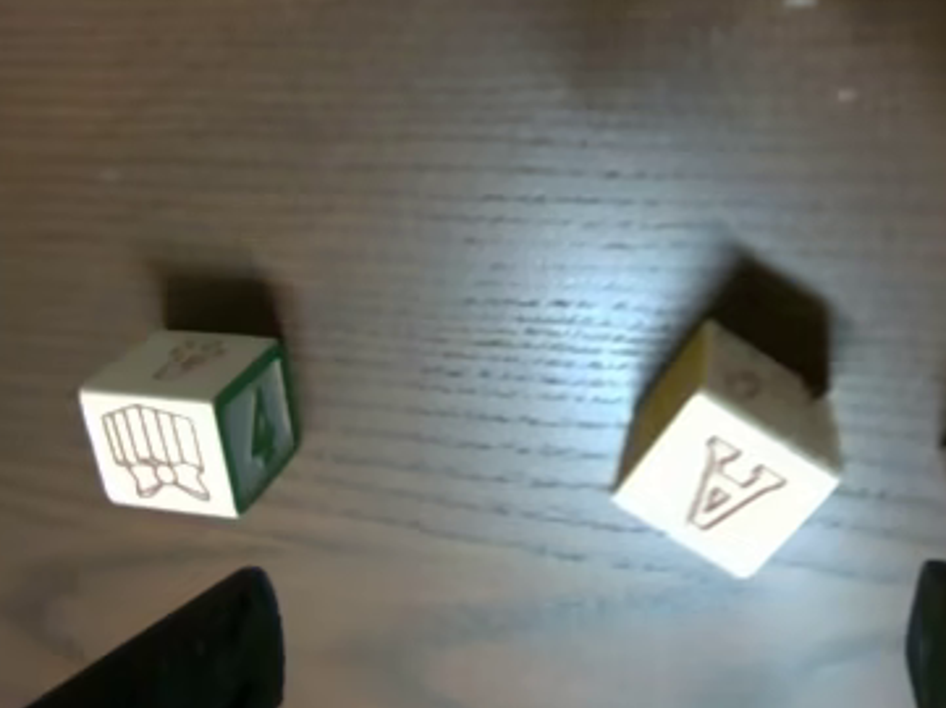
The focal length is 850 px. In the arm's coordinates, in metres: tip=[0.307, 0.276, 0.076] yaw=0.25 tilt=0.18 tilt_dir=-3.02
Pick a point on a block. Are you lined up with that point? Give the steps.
Block: at (187, 407)
Where the gripper would land: (655, 335)
Offset right in the image ≈ -0.087 m
Offset up in the image ≈ -0.010 m
Image right, in the arm's axes = (cos(yaw), sin(yaw)) = (cos(0.25), sin(0.25)) = (0.969, 0.247)
Image up, in the arm's axes = (-sin(yaw), cos(yaw)) = (-0.247, 0.969)
Move = offset right · image right + offset up · image up = -0.087 · (0.969, 0.247) + (-0.010) · (-0.247, 0.969) = (-0.082, -0.031) m
Goal = tip + move = (0.307, 0.276) + (-0.082, -0.031) = (0.225, 0.245) m
Distance to move = √((-0.082)² + (-0.031)²) = 0.088 m
Lined up (within 0.02 m)? 0.088 ≥ 0.02, so no
